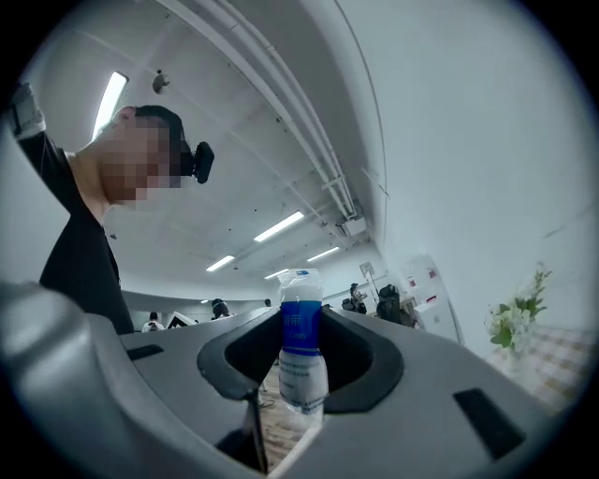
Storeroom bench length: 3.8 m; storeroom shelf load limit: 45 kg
[request] I'd like the distance from the camera to pixel [270, 290]. (Unit: metres) Return JSON.
[reply] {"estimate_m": 6.25}
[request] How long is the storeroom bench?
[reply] 3.8 m
[request] camera to the bottle near [301, 361] distance pls
(Unit: metres) Return JSON.
[reply] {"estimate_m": 0.09}
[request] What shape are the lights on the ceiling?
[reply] Long, straight strips
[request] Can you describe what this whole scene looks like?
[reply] A fisheye view looks out over a grey gripper with dark pads, in a white room with strip lights and pipes along the ceiling. On the left is a person in dark clothing with a black device strapped to their head and a blurred face. White flowers stand near a checked cloth on the right, and a few people and dark items can be seen in the background.
[request] distance pixel [417, 289] and the bottle near [301, 361]
(Unit: metres) Return JSON.
[reply] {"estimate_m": 1.56}
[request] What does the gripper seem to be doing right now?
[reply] Gripping a bottle
[request] What's the z-distance of pixel [245, 215] from the camera? (Unit: metres) Return JSON.
[reply] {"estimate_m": 3.49}
